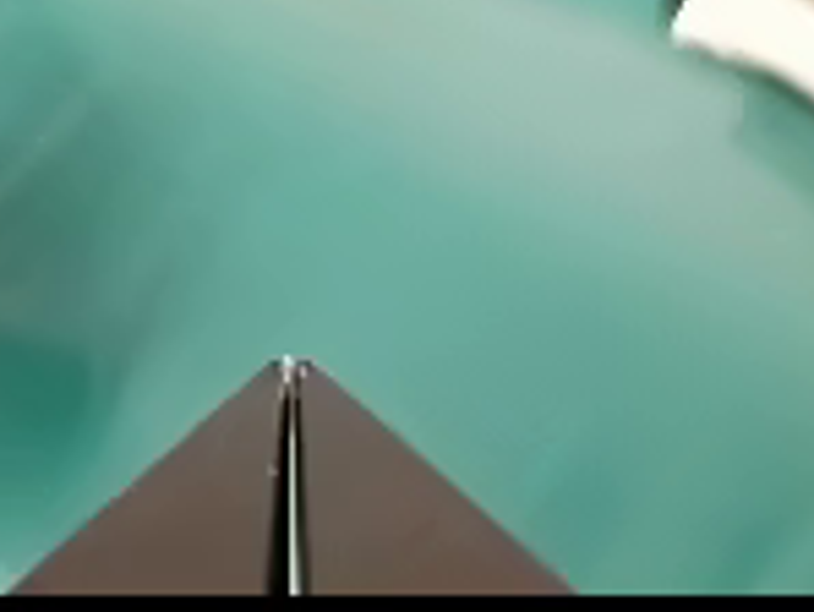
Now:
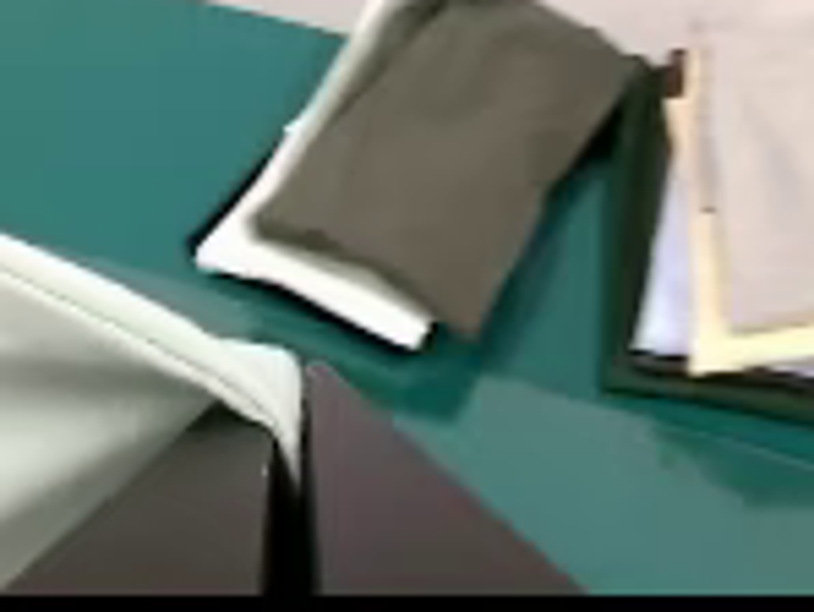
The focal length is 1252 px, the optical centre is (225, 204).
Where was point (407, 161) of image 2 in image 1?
out of view
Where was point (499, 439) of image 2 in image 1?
out of view
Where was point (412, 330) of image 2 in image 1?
out of view
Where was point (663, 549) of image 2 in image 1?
out of view
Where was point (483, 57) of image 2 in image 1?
out of view
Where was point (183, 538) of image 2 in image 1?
on the gripper
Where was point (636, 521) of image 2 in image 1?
out of view
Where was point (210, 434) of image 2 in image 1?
on the gripper
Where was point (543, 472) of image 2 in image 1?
out of view
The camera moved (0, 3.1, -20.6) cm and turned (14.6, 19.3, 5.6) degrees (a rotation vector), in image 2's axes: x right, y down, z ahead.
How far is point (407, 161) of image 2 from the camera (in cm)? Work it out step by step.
Same point in image 1: out of view, so can't triangulate
Estimated depth ≈ 79.9 cm
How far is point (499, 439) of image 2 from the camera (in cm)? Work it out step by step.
Same point in image 1: out of view, so can't triangulate
Estimated depth ≈ 74.6 cm
